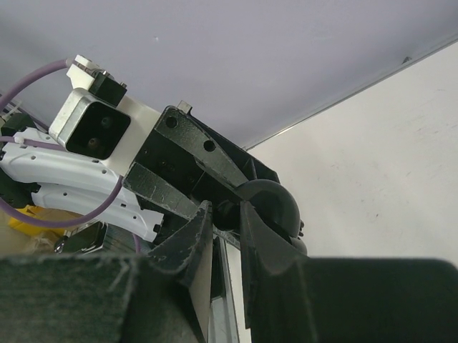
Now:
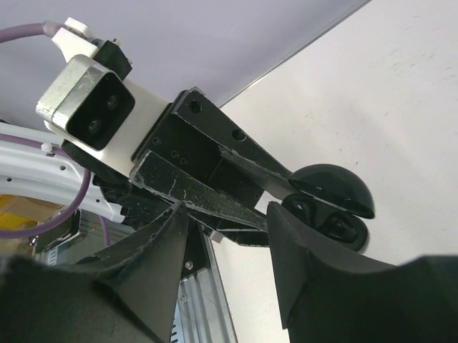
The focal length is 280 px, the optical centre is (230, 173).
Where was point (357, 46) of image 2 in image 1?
[385, 108]
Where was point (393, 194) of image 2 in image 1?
[411, 248]
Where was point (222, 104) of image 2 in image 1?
[254, 145]
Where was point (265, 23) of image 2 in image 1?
[301, 79]
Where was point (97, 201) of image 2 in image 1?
[134, 217]
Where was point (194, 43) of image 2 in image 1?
[236, 89]
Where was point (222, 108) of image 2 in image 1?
[253, 148]
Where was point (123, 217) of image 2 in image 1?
[155, 234]
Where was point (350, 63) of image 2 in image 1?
[377, 123]
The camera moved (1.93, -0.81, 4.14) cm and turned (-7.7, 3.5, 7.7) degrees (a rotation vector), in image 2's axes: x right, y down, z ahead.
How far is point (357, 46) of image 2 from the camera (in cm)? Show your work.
Same point in image 1: (385, 108)
Lens distortion: small
Without the rotation = (385, 108) rotated by (7.7, -3.5, -7.7) degrees = (357, 50)
Parallax in y = 50 - 46 = 4 px, too small to triangulate
Depth ~ 50.9 cm
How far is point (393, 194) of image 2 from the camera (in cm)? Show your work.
Same point in image 1: (411, 248)
Lens distortion: small
Without the rotation = (411, 248) rotated by (7.7, -3.5, -7.7) degrees = (390, 185)
Parallax in y = 185 - 194 = -9 px, too small to triangulate
Depth ~ 37.0 cm
